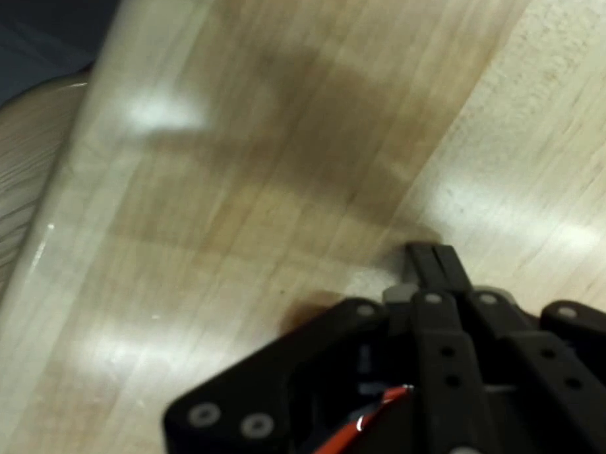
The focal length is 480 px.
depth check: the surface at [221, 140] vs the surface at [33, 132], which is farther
The surface at [33, 132]
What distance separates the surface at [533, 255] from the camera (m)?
0.174 m
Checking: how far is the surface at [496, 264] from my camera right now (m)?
0.174 m
